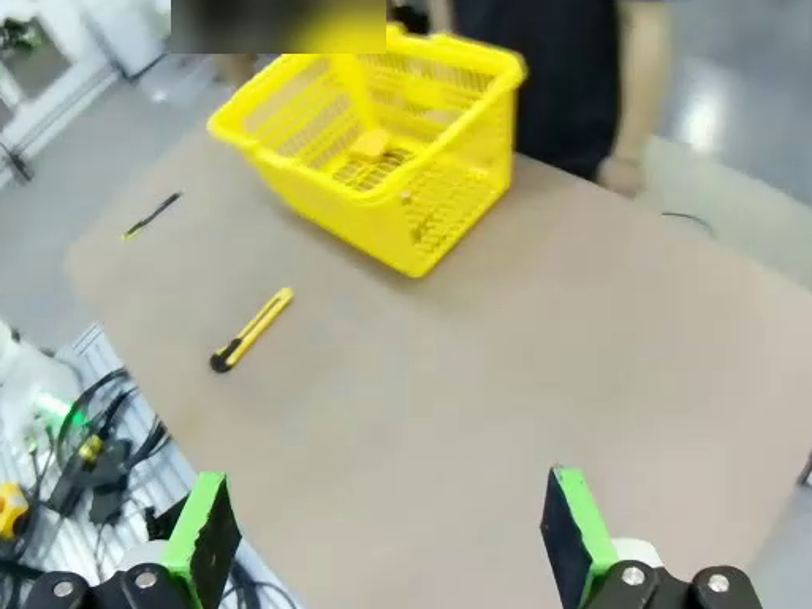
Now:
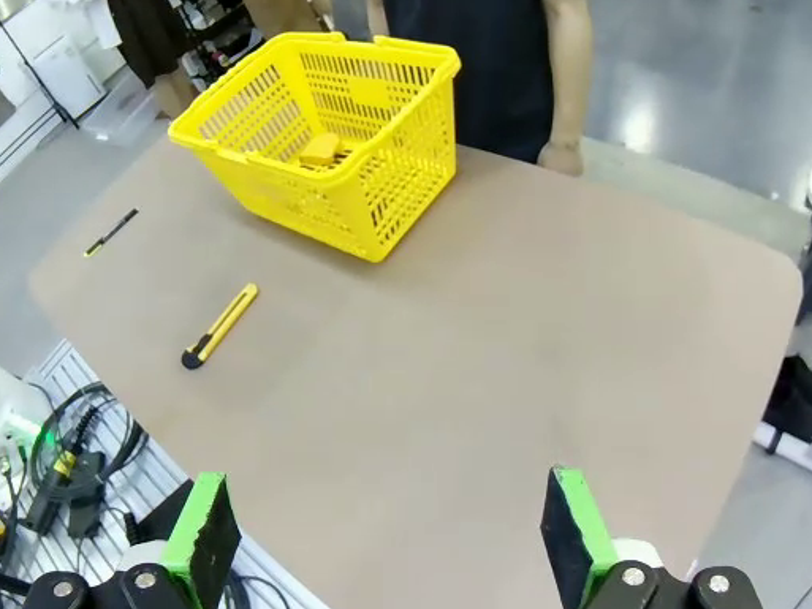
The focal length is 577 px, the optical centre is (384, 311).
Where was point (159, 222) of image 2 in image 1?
[200, 209]
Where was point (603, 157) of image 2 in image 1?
[666, 157]
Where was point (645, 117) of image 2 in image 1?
[711, 116]
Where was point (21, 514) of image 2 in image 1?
[44, 496]
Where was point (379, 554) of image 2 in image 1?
[390, 591]
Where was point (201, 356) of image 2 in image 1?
[230, 361]
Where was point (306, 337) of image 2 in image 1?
[338, 353]
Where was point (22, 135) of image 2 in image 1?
[78, 91]
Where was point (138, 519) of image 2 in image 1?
[158, 513]
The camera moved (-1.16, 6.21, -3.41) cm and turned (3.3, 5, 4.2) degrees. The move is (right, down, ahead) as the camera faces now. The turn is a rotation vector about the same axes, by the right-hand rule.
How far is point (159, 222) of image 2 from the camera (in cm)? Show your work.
Match in image 1: (200, 209)
Lens distortion: too large to triangulate
Depth by eye ≈ 95.5 cm
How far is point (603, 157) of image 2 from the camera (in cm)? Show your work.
Match in image 1: (666, 157)
Lens distortion: too large to triangulate
Depth by eye ≈ 199.6 cm
